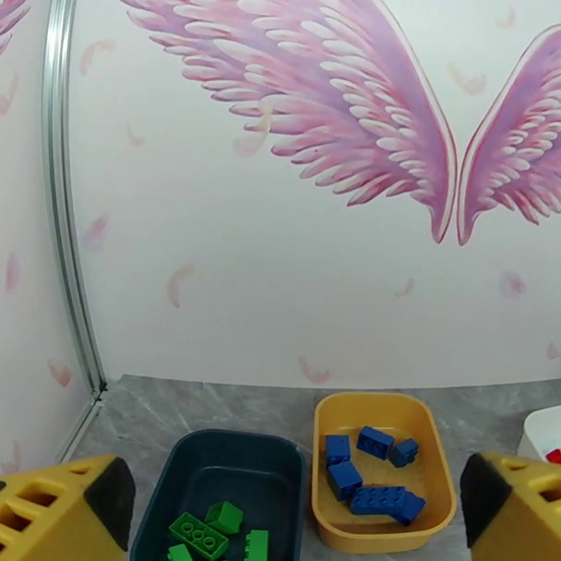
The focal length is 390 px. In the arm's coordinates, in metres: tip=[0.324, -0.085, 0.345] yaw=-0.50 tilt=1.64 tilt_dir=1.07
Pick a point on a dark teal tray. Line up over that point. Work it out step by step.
Dark teal tray: at (218, 435)
Going straight down, the gripper lands: below the image
Error right in the image ~ -0.087 m
Error up in the image ~ 0.284 m
Image right, in the arm's axes = (cos(yaw), sin(yaw)) = (cos(-0.50), sin(-0.50)) = (0.878, -0.479)
Image up, in the arm's axes = (-sin(yaw), cos(yaw)) = (0.479, 0.878)
Move = error right * image right + error up * image up = -0.087 * (0.878, -0.479) + 0.284 * (0.479, 0.878) = (0.060, 0.291) m
Goal = tip + move = (0.324, -0.085) + (0.060, 0.291) = (0.384, 0.206) m
Length of the move = sqrt(0.060**2 + 0.291**2) = 0.297 m
Lined up already (within 0.02 m)? 0.297 >= 0.02, so no
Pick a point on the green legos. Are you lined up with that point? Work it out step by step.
Green legos: at (204, 531)
Going straight down, the gripper lands: below the image
Error right in the image ~ -0.090 m
Error up in the image ~ 0.163 m
Image right, in the arm's axes = (cos(yaw), sin(yaw)) = (cos(-0.50), sin(-0.50)) = (0.878, -0.479)
Image up, in the arm's axes = (-sin(yaw), cos(yaw)) = (0.479, 0.878)
Move = error right * image right + error up * image up = -0.090 * (0.878, -0.479) + 0.163 * (0.479, 0.878) = (-0.001, 0.186) m
Goal = tip + move = (0.324, -0.085) + (-0.001, 0.186) = (0.323, 0.101) m
Length of the move = sqrt((-0.001)**2 + 0.186**2) = 0.186 m
Lined up (within 0.02 m)? 0.186 >= 0.02, so no
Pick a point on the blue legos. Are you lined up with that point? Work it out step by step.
Blue legos: at (378, 501)
Going straight down, the gripper lands: below the image
Error right in the image ~ 0.110 m
Error up in the image ~ 0.201 m
Image right, in the arm's axes = (cos(yaw), sin(yaw)) = (cos(-0.50), sin(-0.50)) = (0.878, -0.479)
Image up, in the arm's axes = (-sin(yaw), cos(yaw)) = (0.479, 0.878)
Move = error right * image right + error up * image up = 0.110 * (0.878, -0.479) + 0.201 * (0.479, 0.878) = (0.193, 0.124) m
Goal = tip + move = (0.324, -0.085) + (0.193, 0.124) = (0.517, 0.039) m
Length of the move = sqrt(0.193**2 + 0.124**2) = 0.229 m
Lined up (within 0.02 m)? 0.229 >= 0.02, so no
